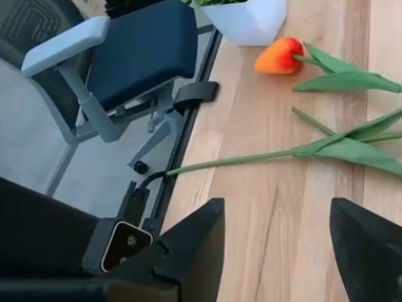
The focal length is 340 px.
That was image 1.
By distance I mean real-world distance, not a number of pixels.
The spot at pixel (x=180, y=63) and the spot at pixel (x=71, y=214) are 0.52 m apart.
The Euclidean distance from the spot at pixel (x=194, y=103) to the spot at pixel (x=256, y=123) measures 0.09 m.
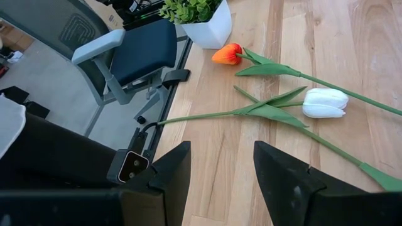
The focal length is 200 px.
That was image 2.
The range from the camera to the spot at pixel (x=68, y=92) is 2.52 m.
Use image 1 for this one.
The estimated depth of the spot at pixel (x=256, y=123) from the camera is 0.33 m.
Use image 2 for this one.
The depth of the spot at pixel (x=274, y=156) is 0.08 m.
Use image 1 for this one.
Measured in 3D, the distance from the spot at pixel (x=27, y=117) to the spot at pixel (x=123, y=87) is 1.88 m.
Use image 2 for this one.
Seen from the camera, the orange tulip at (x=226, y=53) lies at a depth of 0.33 m.
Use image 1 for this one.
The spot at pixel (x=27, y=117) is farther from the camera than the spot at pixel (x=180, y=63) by 1.64 m.
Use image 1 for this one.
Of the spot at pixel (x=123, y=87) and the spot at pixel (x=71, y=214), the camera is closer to the spot at pixel (x=71, y=214).
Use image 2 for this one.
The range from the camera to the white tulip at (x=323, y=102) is 0.22 m.
